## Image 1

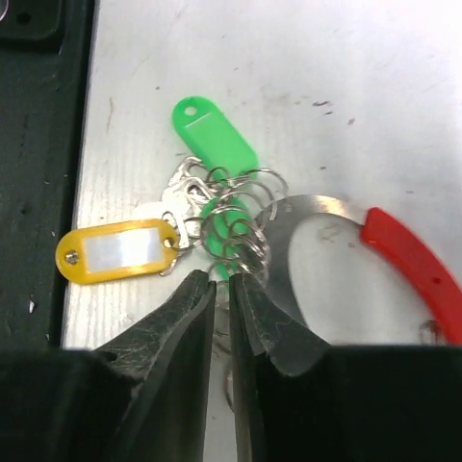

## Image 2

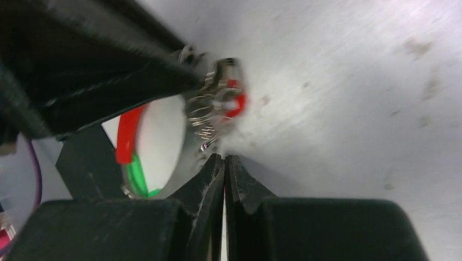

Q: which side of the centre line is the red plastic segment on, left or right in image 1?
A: Right
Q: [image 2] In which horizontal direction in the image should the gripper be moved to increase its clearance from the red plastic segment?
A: Right
